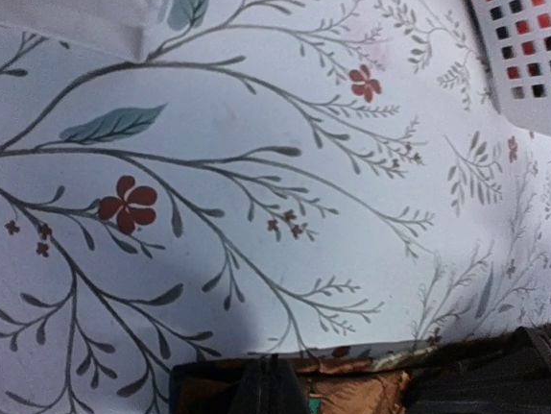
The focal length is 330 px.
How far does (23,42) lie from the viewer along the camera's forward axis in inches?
2.52

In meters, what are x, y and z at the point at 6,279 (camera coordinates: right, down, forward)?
(-0.075, 0.020, 0.068)

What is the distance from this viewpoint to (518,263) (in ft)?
0.605

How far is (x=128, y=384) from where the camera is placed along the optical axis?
0.281 feet

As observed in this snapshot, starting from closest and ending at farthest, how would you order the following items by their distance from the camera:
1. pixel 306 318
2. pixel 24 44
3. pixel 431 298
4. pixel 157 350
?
pixel 24 44, pixel 157 350, pixel 306 318, pixel 431 298

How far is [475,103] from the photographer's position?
0.472 feet

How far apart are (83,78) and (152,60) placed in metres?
0.020

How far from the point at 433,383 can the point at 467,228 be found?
79 mm

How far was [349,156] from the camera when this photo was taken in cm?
11.1

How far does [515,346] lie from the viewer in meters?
0.152

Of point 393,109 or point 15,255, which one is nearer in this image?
point 15,255

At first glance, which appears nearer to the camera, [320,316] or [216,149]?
[216,149]

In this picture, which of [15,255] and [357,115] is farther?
[357,115]

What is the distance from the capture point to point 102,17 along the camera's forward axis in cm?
7.3

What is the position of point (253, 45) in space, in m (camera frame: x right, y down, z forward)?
(-0.007, -0.050, 0.093)

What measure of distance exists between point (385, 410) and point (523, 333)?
10.5cm

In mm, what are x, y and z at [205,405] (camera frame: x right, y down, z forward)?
(-21, 62, 88)

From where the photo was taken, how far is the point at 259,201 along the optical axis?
0.099m

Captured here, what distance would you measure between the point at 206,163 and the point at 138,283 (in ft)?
0.129

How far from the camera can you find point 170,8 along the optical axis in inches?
3.18

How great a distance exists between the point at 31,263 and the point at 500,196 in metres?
0.220

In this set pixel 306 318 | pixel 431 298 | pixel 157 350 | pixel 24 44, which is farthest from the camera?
pixel 431 298

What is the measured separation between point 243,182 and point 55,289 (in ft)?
0.208
